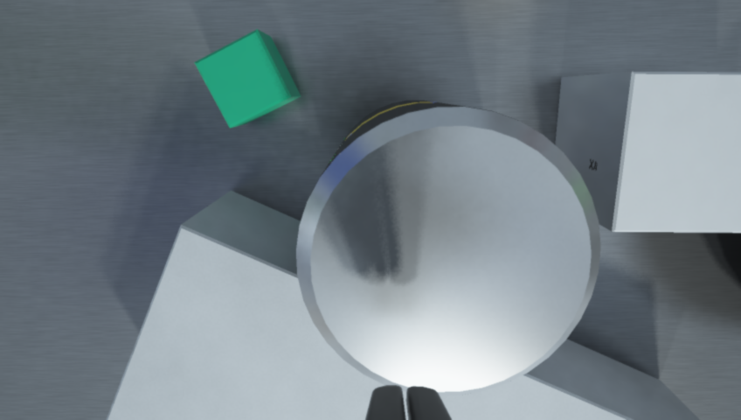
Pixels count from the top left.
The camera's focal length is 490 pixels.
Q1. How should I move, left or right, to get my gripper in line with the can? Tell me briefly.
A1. Right.

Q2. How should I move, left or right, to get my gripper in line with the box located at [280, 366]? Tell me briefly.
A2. Left.

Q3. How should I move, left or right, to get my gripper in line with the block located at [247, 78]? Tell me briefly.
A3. Left.

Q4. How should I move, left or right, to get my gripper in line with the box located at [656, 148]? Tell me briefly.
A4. Right.

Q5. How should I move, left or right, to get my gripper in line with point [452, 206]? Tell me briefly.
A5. Right.

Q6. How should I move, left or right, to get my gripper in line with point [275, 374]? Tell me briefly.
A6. Left.

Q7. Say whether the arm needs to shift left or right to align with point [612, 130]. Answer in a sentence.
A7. Pretty sure it's right.

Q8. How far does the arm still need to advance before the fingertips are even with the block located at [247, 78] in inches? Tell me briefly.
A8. Roughly 4.2 in.

